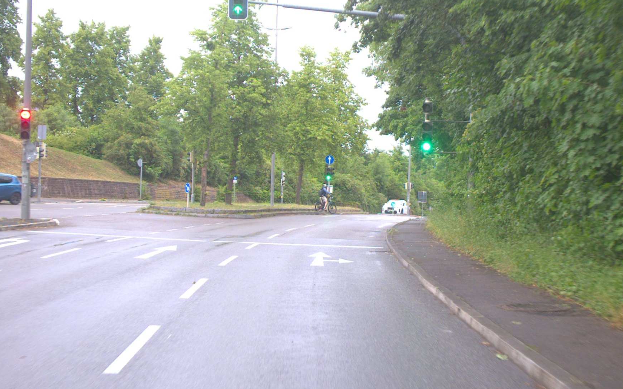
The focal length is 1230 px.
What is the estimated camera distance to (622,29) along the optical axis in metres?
15.7

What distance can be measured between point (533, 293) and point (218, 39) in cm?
4088

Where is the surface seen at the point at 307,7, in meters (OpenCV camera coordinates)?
(-0.10, -5.02, 33.11)

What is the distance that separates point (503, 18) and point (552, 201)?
3.46 meters

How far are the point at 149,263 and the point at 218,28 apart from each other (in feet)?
119

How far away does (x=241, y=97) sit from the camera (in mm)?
56003

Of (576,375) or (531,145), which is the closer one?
(576,375)

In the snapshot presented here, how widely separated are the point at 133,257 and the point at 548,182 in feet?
25.0

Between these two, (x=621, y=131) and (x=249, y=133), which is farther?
(x=249, y=133)

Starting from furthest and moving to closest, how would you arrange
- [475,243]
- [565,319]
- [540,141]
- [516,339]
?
[475,243] > [540,141] > [565,319] > [516,339]

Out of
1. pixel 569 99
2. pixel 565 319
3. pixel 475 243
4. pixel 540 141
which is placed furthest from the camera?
pixel 475 243

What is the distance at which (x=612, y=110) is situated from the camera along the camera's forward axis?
14.7 meters

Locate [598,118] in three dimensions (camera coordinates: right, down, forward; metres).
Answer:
(3.44, -0.90, 14.75)

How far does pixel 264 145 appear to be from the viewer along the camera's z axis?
60.8 meters

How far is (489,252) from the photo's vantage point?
2401 centimetres

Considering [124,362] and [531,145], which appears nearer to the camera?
[124,362]

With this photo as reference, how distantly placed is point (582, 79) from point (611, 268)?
392cm

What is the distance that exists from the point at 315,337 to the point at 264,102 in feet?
165

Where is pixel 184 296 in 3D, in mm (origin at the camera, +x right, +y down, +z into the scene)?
(-1611, 1287, 15532)

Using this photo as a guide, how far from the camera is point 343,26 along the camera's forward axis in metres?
34.2

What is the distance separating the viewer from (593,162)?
53.3 feet

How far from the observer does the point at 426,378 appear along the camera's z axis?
9632 mm

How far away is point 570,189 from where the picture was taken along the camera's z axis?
19600 millimetres
